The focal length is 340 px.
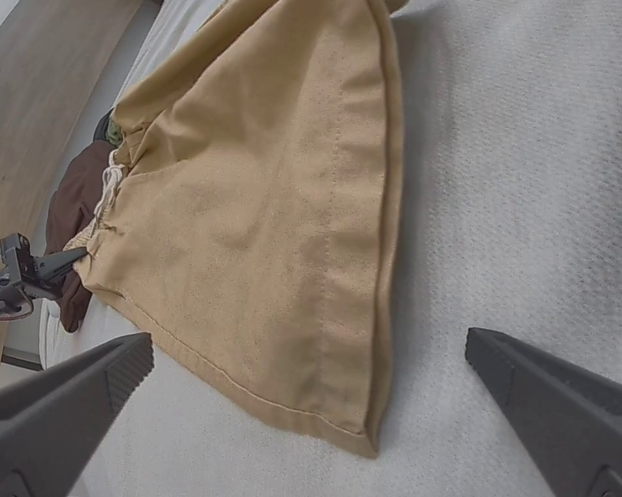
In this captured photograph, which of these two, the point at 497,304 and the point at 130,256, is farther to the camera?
the point at 130,256

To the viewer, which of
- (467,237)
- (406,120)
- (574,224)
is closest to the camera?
(574,224)

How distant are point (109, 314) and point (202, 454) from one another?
0.825ft

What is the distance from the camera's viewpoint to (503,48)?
9.6 cm

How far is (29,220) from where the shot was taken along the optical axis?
79.3 centimetres

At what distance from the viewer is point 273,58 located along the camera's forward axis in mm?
149

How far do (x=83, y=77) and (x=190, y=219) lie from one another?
105.1cm

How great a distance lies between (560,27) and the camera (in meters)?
0.08

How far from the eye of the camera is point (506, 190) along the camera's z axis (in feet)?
0.30

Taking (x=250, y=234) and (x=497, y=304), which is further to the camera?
(x=250, y=234)

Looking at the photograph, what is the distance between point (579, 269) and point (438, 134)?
66 millimetres

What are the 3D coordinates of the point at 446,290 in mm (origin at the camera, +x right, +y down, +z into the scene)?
(42, 14, 103)

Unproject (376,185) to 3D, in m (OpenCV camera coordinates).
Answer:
(0.021, -0.020, 0.106)

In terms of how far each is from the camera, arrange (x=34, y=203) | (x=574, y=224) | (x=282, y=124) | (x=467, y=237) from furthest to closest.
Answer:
(x=34, y=203) > (x=282, y=124) > (x=467, y=237) > (x=574, y=224)

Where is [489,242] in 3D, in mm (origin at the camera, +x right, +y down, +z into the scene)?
(53, 0, 95)

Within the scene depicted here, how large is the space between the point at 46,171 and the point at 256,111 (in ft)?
3.26

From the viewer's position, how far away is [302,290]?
0.405ft

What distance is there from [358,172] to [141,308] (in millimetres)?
253

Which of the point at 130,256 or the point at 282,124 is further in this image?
the point at 130,256

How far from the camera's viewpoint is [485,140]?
0.328 feet

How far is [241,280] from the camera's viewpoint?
185 millimetres

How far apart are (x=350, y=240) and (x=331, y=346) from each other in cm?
3.7

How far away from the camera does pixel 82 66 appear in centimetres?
87.3
